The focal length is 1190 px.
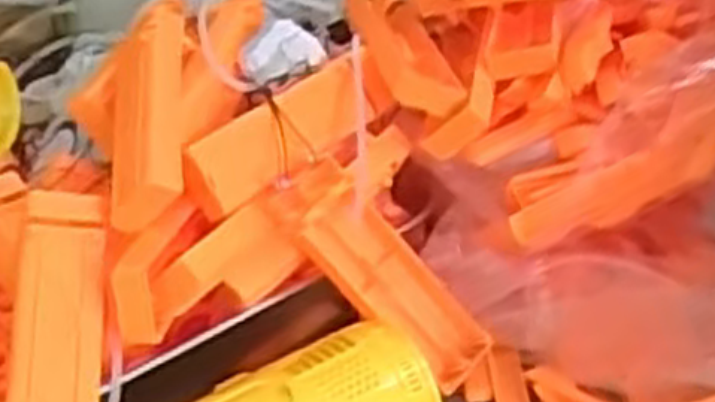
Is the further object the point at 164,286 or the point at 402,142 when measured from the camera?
the point at 402,142

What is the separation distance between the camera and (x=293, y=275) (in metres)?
0.513

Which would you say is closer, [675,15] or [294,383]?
[294,383]

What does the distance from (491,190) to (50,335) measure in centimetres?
20.9

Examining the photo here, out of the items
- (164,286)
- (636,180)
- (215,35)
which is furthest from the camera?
(215,35)

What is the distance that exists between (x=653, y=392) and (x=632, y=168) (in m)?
0.094

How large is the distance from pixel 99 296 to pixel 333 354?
0.303 feet

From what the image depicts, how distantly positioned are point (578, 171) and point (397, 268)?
3.51 inches

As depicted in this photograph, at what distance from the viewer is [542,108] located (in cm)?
53.6

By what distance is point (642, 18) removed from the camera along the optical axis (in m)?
0.566

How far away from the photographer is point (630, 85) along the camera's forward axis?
0.516 metres

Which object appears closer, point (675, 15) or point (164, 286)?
point (164, 286)

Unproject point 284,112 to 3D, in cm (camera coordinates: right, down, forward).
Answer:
(-3.2, -3.8, 52.0)

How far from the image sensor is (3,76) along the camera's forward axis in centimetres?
60.0

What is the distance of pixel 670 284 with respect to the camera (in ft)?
1.672

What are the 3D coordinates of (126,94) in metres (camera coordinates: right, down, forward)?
(-0.098, -0.046, 0.516)

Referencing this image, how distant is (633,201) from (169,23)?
22.3 centimetres

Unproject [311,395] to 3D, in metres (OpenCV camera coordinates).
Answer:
(-0.017, 0.072, 0.455)

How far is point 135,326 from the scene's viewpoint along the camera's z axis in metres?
0.465

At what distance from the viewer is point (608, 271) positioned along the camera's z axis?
0.523 m

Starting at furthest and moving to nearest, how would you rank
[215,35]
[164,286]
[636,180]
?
[215,35], [636,180], [164,286]

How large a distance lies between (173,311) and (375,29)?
20.1 centimetres

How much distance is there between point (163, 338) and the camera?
0.471 metres
